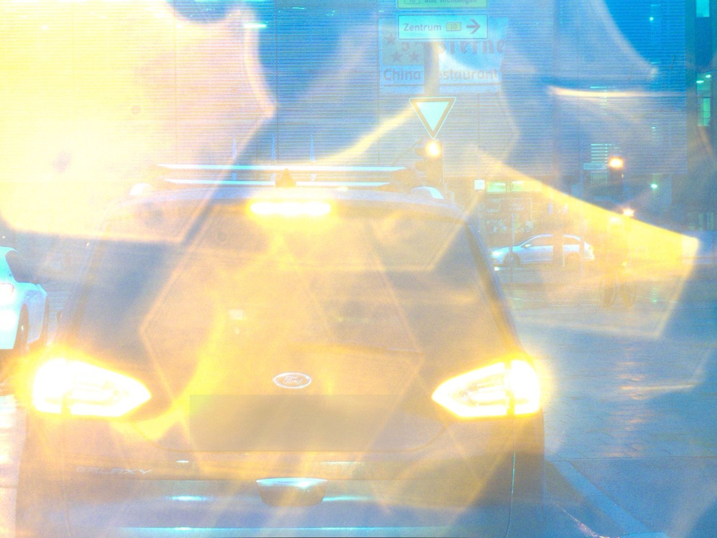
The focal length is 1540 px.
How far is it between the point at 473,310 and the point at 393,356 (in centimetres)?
29

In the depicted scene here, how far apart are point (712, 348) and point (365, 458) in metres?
14.1

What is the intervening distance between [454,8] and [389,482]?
75.5ft

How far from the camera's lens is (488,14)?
27.1 metres

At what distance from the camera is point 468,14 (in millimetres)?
27052

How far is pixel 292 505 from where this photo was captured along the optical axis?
4664 millimetres

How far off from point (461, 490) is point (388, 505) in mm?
244

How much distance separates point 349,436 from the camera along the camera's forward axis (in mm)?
4726

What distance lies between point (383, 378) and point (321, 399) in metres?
0.20

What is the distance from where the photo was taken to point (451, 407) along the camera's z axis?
15.6 ft

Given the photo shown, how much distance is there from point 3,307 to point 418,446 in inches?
543

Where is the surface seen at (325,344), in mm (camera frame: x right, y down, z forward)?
(-102, 229, 4732)

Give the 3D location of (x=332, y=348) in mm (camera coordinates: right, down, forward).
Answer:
(-80, 241, 4720)

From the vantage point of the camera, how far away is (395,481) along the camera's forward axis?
15.4ft

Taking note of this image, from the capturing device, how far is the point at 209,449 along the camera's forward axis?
4.56 metres

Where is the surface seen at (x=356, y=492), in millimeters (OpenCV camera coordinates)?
(-8, 682, 4706)

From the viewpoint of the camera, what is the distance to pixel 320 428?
475 cm

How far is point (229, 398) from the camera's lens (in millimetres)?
4723
